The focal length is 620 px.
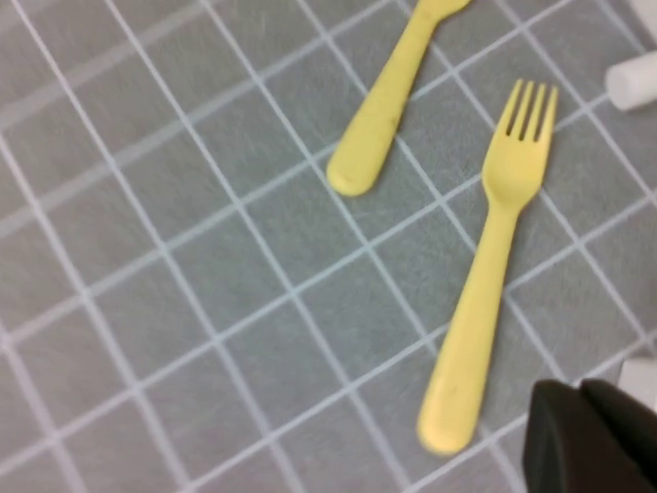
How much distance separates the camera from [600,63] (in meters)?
0.301

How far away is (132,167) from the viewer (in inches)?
11.46

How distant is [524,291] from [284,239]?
11.1cm

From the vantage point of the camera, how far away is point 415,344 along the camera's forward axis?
0.911ft

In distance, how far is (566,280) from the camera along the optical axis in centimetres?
28.3

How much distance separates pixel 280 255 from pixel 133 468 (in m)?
0.111

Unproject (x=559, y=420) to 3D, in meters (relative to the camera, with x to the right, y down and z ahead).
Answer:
(0.037, 0.025, 0.098)

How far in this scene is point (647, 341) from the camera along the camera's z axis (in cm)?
27.9

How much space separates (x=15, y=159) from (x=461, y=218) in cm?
20.8

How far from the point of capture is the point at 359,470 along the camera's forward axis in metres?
0.269

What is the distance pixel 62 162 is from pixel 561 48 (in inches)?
9.54

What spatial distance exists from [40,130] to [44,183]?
1.02 inches

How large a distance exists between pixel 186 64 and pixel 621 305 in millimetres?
231

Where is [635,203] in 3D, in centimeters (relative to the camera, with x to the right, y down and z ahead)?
(14.2, -2.6, 28.9)

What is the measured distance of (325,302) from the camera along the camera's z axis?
280 millimetres

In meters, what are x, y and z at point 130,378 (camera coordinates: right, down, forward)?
(-0.086, 0.052, 0.275)

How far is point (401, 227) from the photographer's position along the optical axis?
28.6 cm

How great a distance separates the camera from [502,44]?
0.303 metres
